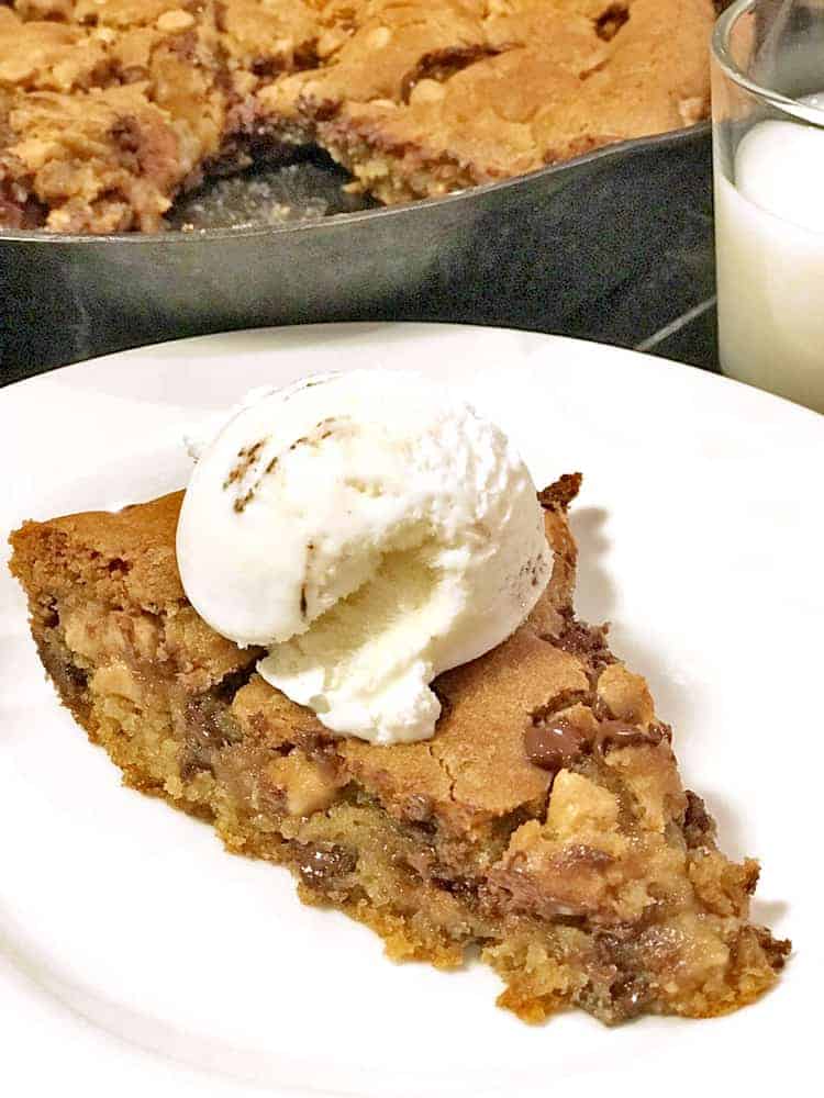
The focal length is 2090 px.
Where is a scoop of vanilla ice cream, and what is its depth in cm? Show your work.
Pixel: (362, 545)
Edges: (197, 446), (503, 637)
Apparent size = √((503 - 197)² + (637 - 446)²) = 361 px
Actual size ≈ 5.6 cm
Depth = focal length × actual size / apparent size = 2090 × 5.6 / 361 = 32.4 cm
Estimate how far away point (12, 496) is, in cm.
39.1
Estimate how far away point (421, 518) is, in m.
0.32
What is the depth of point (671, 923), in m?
0.30
